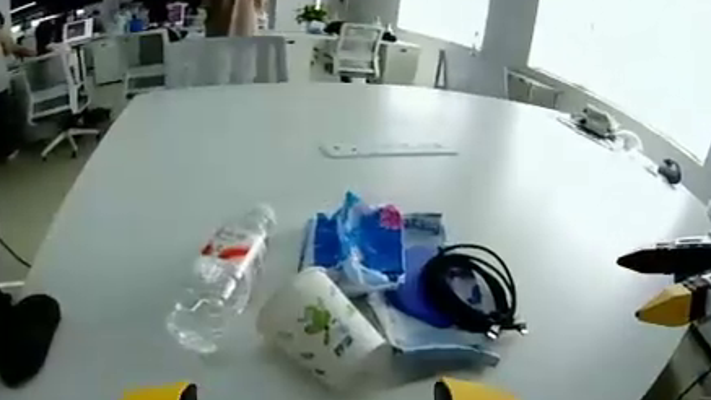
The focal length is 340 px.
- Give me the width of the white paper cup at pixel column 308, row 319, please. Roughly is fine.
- My estimate is 8 centimetres.
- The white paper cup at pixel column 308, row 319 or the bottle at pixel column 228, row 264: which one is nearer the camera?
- The closer one is the white paper cup.
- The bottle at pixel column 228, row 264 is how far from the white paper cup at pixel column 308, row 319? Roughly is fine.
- About 8 centimetres, straight-line.
